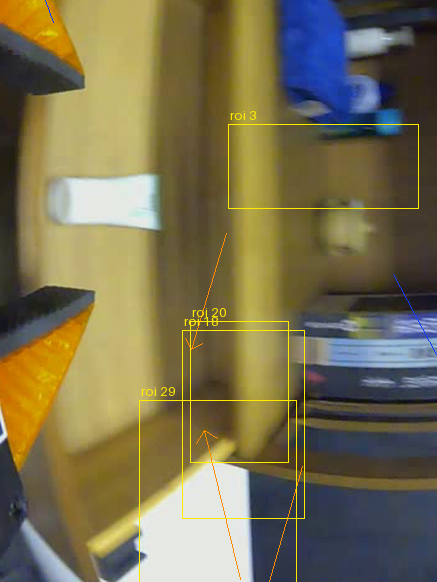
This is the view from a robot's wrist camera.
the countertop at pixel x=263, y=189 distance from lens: 0.404 m
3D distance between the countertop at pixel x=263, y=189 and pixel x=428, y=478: 0.348 m
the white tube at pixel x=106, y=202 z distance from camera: 0.355 m
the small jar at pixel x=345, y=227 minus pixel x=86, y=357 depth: 0.215 m
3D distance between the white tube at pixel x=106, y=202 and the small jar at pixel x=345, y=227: 0.392 m
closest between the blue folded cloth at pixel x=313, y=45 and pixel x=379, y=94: the blue folded cloth at pixel x=313, y=45
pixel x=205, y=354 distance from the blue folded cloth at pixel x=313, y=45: 0.407 m
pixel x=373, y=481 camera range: 0.334 m
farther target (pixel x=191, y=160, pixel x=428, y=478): pixel x=191, y=160
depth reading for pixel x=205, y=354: 0.511 m
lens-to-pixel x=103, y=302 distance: 0.365 m
